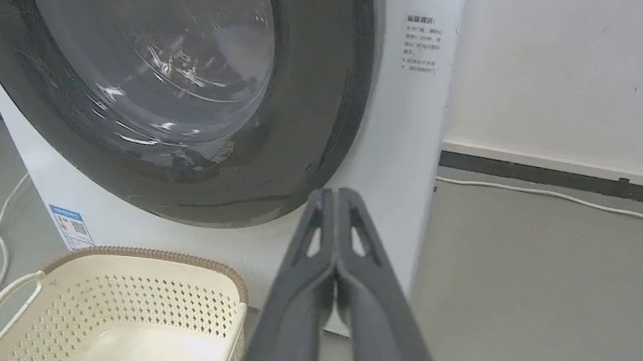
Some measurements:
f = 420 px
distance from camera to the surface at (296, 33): 0.338 metres
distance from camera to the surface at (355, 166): 0.433 metres
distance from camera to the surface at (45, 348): 0.567 metres
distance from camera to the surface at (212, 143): 0.461 metres
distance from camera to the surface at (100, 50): 0.514 metres
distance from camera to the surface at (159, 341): 0.638 metres
